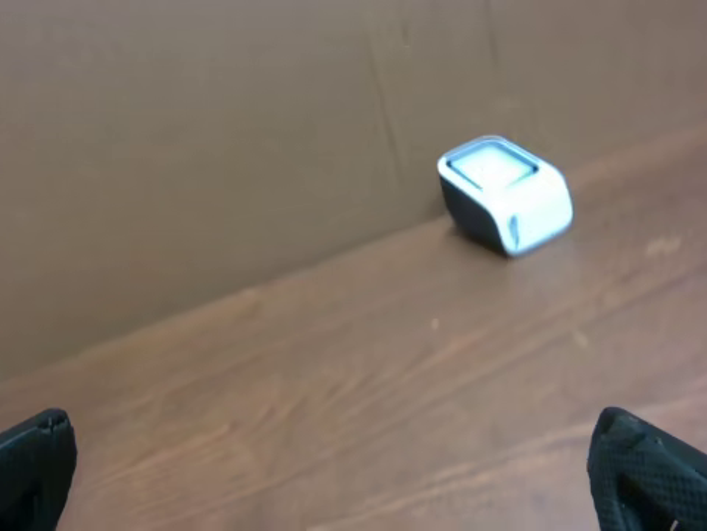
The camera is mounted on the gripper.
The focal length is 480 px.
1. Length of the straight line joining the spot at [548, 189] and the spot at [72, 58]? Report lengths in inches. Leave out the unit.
20.9
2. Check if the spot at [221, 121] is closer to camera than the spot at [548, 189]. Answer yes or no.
No.
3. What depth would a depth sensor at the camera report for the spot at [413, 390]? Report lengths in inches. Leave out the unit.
14.9
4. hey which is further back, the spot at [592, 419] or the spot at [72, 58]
spot at [72, 58]
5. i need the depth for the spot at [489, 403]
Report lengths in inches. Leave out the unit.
13.6
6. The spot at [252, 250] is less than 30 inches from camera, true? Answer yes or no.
Yes.
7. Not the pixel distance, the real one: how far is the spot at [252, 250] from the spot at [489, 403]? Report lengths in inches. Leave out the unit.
15.6
